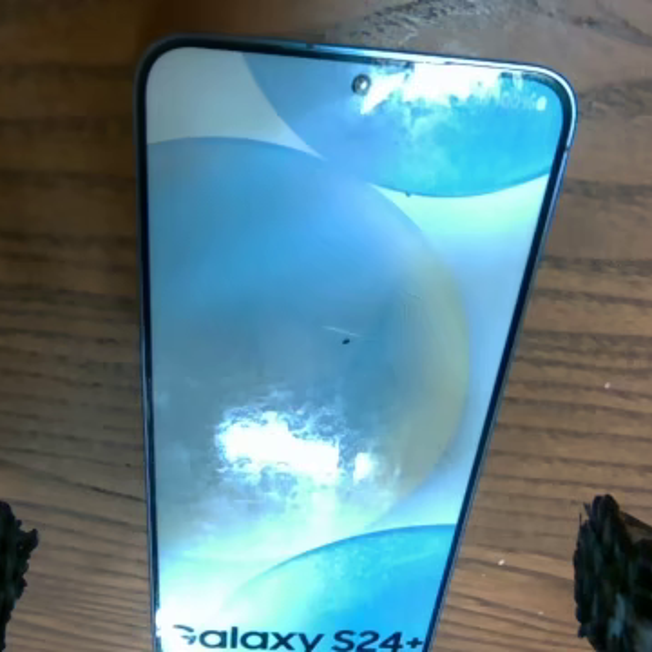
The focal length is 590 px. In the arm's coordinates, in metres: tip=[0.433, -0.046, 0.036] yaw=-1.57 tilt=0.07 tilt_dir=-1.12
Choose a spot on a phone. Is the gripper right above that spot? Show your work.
Phone: at (352, 169)
Spot straight below the gripper: (294, 422)
Error right in the image ≈ 0.009 m
Error up in the image ≈ 0.053 m
Image right, in the arm's axes = (cos(yaw), sin(yaw)) = (cos(-1.57), sin(-1.57)) = (0.001, -1.000)
Image up, in the arm's axes = (-sin(yaw), cos(yaw)) = (1.000, 0.001)
Move = error right · image right + error up · image up = 0.009 · (0.001, -1.000) + 0.053 · (1.000, 0.001) = (0.053, -0.009) m
New position = tip + move = (0.433, -0.046) + (0.053, -0.009) = (0.486, -0.055) m
Distance to move = √(0.053² + (-0.009)²) = 0.054 m
Lined up (within 0.02 m)? 0.054 ≥ 0.02, so no
